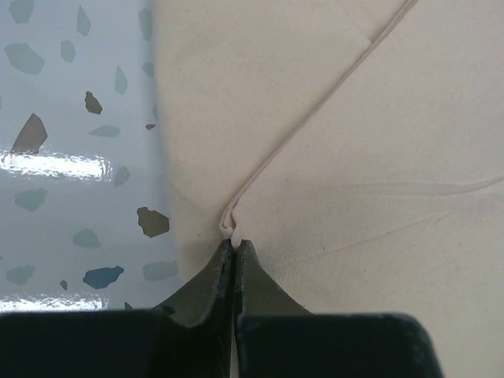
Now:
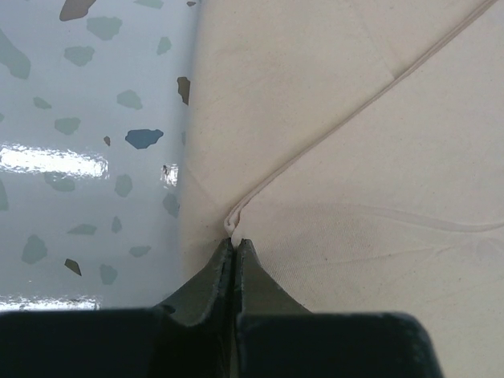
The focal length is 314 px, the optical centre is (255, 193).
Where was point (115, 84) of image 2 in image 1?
[70, 225]
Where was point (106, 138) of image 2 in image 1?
[62, 283]
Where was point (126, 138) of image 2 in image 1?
[84, 280]
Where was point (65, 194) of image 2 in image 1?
hidden
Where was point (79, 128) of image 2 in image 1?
[34, 275]
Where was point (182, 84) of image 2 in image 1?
[142, 215]
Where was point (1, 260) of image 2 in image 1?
out of view
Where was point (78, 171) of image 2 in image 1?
hidden
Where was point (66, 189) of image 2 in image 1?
hidden
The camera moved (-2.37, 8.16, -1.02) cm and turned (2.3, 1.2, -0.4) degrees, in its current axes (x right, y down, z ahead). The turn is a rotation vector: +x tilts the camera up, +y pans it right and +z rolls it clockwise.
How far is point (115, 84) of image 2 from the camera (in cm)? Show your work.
Match in image 1: (70, 225)
Lens distortion: small
Corrected for the turn = (70, 225) rotated by (-2.3, -1.2, 0.4) degrees = (60, 237)
Parallax in y = 237 - 84 = 153 px
Pixels from centre = 237 - 193 = 44 px
Depth = (focal length * move down - pixels from centre * move ahead) / parallax = (314 * 8.16 - 44 * (-1.02)) / 153 = (2562.24 - (-44.88)) / 153 = 2607.12 / 153 = 17.0 cm
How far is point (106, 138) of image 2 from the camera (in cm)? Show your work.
Match in image 1: (62, 283)
Lens distortion: small
Corrected for the turn = (62, 283) rotated by (-2.3, -1.2, 0.4) degrees = (50, 297)
Parallax in y = 297 - 138 = 159 px
Pixels from centre = 297 - 193 = 104 px
Depth = (focal length * move down - pixels from centre * move ahead) / parallax = (314 * 8.16 - 104 * (-1.02)) / 159 = (2562.24 - (-106.08)) / 159 = 2668.32 / 159 = 16.8 cm
